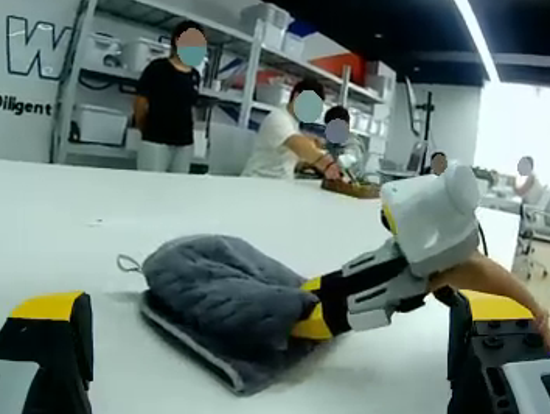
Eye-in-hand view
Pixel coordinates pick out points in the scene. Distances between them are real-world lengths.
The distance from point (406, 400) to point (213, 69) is 3.4 metres.
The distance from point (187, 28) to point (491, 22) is 4.0 metres.
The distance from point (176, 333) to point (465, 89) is 7.0 metres.
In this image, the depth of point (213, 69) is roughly 3.1 metres.
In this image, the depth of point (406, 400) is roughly 0.2 metres.
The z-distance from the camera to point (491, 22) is 3.2 metres.
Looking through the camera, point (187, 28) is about 1.8 metres away.
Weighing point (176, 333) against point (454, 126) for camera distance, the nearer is point (176, 333).
